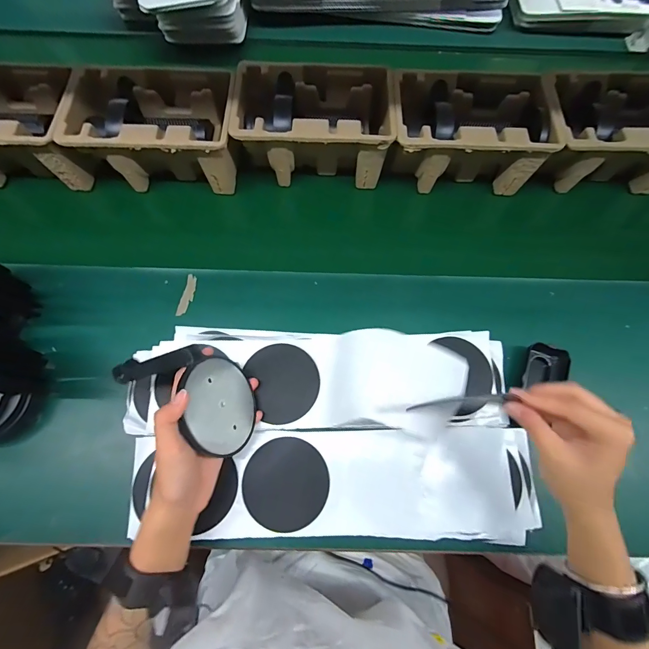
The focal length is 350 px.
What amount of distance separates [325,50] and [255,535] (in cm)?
86.6

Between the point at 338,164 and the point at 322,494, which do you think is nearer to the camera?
the point at 322,494

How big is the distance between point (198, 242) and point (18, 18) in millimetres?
1159

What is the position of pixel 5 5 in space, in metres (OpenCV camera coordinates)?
(-0.962, -0.962, 1.062)

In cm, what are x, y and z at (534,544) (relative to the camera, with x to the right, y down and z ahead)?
(23.3, 24.4, 39.2)

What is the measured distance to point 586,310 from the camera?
503 mm

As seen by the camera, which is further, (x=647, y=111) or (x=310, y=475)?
(x=647, y=111)

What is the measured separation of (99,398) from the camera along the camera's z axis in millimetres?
443

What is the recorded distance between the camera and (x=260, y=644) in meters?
0.257

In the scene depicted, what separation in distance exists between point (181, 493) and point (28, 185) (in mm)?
592

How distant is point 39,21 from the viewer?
114.4cm

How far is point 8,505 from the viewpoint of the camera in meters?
0.407

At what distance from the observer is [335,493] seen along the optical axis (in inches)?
15.82

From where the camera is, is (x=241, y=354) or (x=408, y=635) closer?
(x=408, y=635)

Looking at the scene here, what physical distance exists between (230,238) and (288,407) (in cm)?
40.0

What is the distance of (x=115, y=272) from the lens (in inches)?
19.98

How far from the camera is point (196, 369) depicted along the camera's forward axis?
0.340 m

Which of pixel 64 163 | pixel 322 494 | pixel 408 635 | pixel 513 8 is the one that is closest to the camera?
pixel 408 635

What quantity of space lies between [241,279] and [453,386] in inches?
12.66

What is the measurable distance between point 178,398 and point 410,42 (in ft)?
2.709

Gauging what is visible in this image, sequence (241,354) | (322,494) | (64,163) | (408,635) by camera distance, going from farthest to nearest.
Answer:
(64,163)
(241,354)
(322,494)
(408,635)

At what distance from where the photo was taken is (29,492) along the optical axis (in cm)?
41.3

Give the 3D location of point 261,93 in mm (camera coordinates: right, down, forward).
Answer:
(-95, -346, 528)
